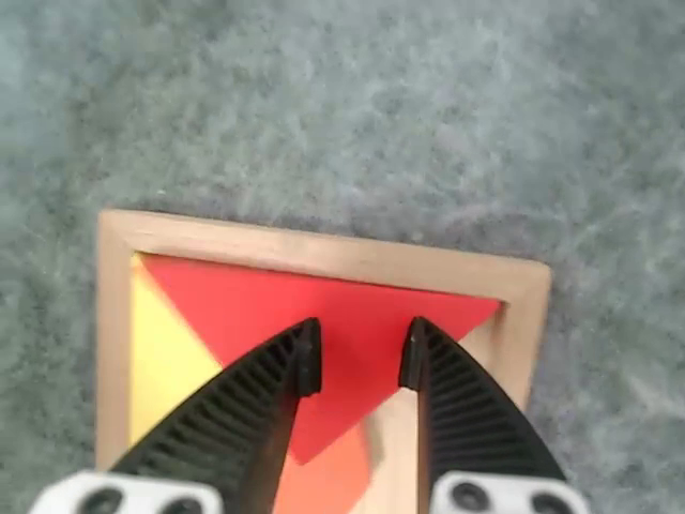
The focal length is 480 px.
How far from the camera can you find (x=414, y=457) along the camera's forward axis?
0.481ft

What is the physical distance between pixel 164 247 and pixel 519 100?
10.1 centimetres

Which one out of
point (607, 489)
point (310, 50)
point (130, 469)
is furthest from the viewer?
point (607, 489)

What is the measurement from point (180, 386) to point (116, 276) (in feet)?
0.117

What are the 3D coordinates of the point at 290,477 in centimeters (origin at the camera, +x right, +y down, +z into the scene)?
(-1.9, 6.5, 14.4)

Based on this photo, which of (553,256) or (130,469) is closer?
(130,469)

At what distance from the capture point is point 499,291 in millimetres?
129

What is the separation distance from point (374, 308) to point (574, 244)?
0.057 metres

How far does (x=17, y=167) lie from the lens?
0.133m

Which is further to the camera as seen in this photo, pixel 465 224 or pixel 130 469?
pixel 465 224

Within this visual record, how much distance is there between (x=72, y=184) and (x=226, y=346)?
6.2cm

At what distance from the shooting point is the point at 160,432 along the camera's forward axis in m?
0.085

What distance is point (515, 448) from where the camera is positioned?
0.085m

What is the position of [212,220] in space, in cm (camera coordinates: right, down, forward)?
(-3.9, -1.0, 13.2)

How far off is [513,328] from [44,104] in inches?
5.48

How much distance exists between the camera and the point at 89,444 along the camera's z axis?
0.500 feet

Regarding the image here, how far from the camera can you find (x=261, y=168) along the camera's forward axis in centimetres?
13.1

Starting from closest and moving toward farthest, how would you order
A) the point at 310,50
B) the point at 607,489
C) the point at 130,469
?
the point at 130,469, the point at 310,50, the point at 607,489

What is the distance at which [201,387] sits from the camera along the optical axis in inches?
3.83

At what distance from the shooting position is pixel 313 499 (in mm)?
146

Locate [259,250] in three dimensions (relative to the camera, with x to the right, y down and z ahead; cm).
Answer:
(-2.5, -0.2, 13.0)

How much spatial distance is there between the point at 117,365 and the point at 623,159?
0.149m

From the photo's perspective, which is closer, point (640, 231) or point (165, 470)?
point (165, 470)
